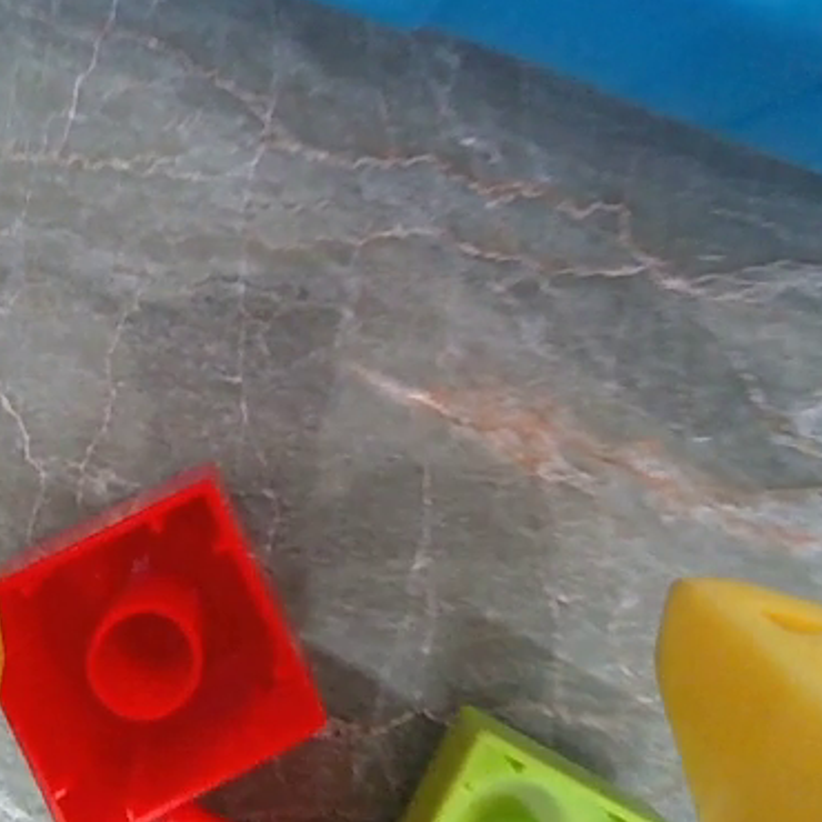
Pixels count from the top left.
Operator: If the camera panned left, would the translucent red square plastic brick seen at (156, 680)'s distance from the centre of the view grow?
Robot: no
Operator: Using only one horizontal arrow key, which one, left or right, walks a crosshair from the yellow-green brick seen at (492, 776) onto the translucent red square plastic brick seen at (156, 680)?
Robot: left
